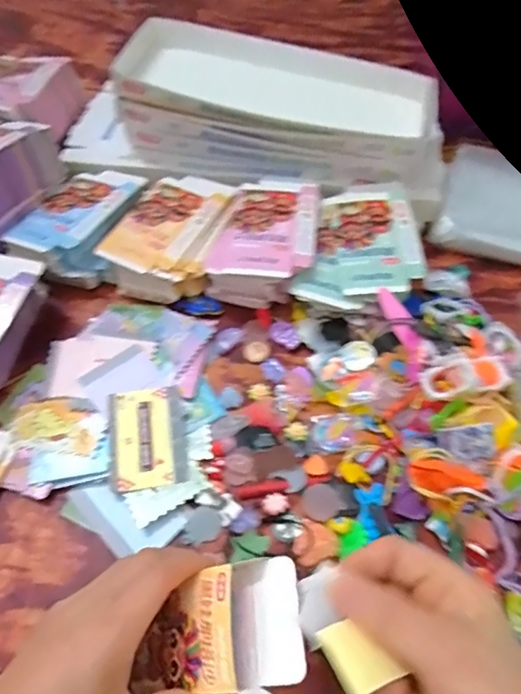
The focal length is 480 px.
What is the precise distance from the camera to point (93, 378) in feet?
1.425

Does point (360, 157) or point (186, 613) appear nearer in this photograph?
point (186, 613)

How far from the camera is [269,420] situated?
0.428 meters

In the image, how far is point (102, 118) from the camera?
62.1cm

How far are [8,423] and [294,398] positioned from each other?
0.255 metres

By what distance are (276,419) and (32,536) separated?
217mm

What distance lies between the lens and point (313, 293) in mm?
464

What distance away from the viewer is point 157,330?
1.567 feet

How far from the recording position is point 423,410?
0.402m

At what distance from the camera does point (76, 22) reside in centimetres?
84.2

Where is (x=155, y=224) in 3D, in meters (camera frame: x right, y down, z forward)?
(-0.110, -0.129, 0.503)

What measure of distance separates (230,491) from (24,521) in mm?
165

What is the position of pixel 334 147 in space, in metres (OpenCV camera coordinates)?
(0.080, -0.215, 0.518)

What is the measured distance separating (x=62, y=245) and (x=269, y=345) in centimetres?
22.8

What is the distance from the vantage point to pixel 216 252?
48.6cm

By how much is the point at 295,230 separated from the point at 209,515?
283 mm

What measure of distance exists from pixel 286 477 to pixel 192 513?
8.2cm

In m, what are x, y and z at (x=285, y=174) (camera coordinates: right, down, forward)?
(0.029, -0.202, 0.560)

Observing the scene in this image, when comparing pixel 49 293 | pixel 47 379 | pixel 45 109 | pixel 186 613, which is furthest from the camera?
pixel 45 109

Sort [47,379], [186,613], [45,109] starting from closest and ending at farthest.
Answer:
[186,613] → [47,379] → [45,109]

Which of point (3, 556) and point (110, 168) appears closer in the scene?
point (3, 556)

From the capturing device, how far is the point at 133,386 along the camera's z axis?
43.7cm

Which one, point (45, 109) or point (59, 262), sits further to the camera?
point (45, 109)
